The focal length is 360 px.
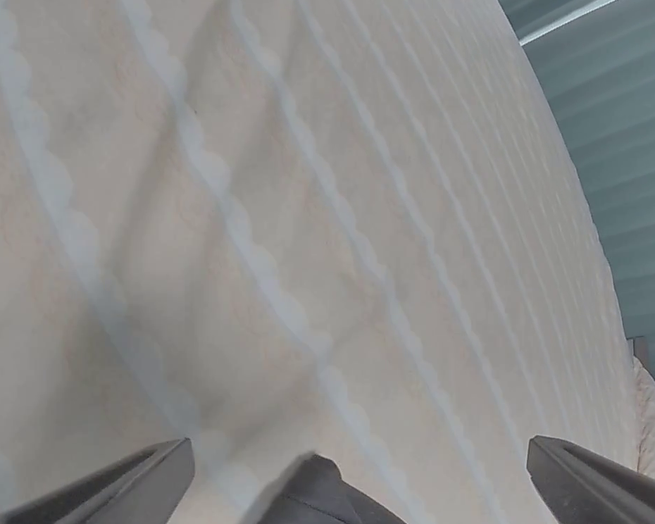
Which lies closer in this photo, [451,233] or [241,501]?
[241,501]

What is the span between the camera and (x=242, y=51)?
221 mm

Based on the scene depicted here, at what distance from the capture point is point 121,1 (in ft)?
0.562

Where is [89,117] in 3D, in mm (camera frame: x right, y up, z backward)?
(-114, 68, -152)

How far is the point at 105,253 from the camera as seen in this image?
0.148 metres

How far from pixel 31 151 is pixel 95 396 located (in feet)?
0.356

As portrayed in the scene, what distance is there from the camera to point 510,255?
0.425 m

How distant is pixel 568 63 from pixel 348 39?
1.236 metres

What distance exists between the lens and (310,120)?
0.248 metres

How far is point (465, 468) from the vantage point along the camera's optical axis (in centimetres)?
27.5

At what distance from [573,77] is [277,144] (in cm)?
137.6

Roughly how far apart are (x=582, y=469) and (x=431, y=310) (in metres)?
0.231

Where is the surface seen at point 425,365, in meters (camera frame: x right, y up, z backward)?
(0.075, -0.080, -0.270)

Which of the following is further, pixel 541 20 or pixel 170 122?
pixel 541 20

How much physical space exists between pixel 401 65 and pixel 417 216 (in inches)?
6.99

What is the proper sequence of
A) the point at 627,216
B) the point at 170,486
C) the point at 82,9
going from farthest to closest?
the point at 627,216 > the point at 82,9 > the point at 170,486

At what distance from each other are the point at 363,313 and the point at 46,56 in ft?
0.766

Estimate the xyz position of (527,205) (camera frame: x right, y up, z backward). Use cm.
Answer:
(31.2, 9.0, -52.1)

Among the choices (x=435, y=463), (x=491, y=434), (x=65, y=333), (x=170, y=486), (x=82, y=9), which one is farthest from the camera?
(x=491, y=434)

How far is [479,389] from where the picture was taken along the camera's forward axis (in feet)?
1.027

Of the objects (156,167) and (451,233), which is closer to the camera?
(156,167)

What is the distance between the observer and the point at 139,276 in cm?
15.6

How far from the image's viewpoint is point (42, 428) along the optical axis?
113 mm
